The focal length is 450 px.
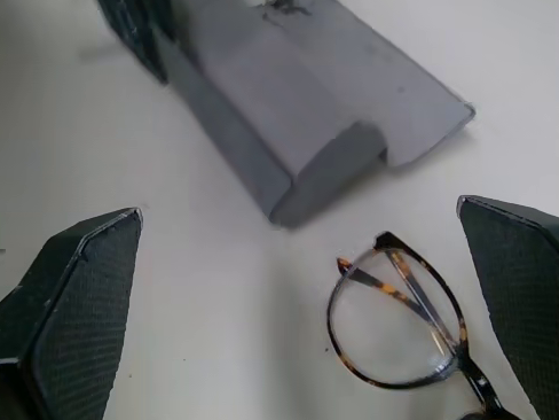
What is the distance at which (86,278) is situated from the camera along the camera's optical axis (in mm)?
70

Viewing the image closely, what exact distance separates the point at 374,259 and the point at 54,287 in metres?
0.15

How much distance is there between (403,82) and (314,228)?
0.11 meters

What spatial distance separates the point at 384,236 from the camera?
20.6cm

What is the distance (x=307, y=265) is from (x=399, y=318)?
0.04 m

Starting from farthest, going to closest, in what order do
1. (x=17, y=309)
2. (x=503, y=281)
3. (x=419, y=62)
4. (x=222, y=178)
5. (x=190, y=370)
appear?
(x=419, y=62) > (x=222, y=178) > (x=190, y=370) > (x=503, y=281) > (x=17, y=309)

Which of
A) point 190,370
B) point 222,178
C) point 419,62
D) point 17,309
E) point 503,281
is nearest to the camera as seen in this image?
point 17,309

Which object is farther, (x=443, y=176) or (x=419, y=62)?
(x=419, y=62)

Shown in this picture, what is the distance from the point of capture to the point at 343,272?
0.19 metres

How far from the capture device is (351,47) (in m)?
0.27

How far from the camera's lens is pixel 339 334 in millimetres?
178

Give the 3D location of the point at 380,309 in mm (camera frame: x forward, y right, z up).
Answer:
(185, 40, -40)

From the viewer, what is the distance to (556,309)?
0.237 feet

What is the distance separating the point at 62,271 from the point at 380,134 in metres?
0.17

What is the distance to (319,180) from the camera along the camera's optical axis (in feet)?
0.67

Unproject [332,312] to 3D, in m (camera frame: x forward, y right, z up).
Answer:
(0.183, 0.021, -0.041)

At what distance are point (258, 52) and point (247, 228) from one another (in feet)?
0.35

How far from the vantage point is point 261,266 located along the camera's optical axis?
0.19m

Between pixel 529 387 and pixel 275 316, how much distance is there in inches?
4.32

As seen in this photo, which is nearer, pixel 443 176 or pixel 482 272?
pixel 482 272

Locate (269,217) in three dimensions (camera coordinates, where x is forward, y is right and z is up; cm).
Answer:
(20.1, -0.4, -0.3)

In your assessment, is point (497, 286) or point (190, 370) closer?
point (497, 286)

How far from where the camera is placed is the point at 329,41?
0.27 metres
